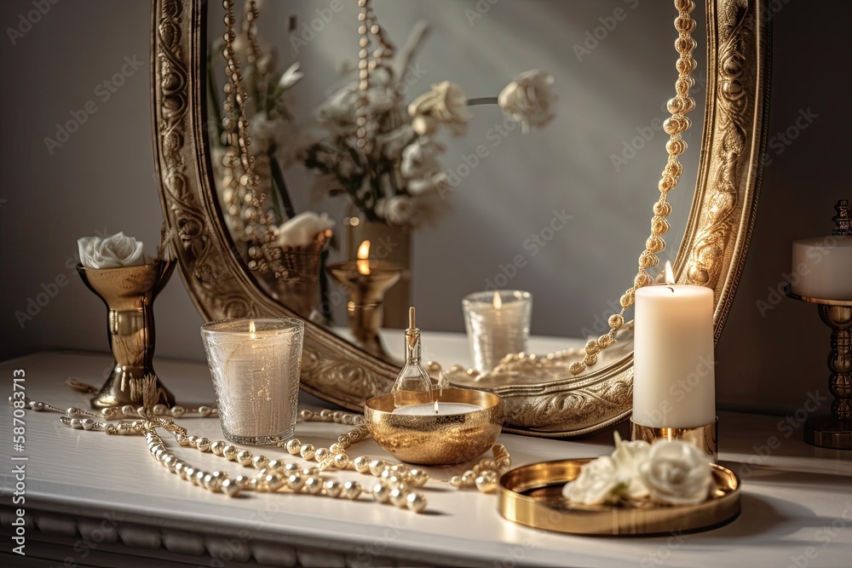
**Question:** Compute the real length of the brass goblet candle holder at (129, 329).
**Answer:** 13.1 centimeters

**Question:** What is the maximum extent of the glass votive holder at (256, 375)?
**Answer:** 10.8 centimeters

**Question:** Measure the white candle on gold stand at (674, 356) to the brass goblet candle holder at (129, 329), straight line.
**Answer:** 53.7 centimeters

**Question:** How far is the gold bowl with candle from where the picture was taken?
**Answer:** 108.6 centimeters

**Question:** Along its longest axis, how long is the gold bowl with candle?
**Answer:** 10.8 centimeters

**Question:** Which is at less depth: the gold oval tray at (558, 515) or the glass votive holder at (256, 375)?
**Answer:** the gold oval tray

**Question:** From this photo, how wide is the glass votive holder at (256, 375)?
**Answer:** 7.5 centimeters

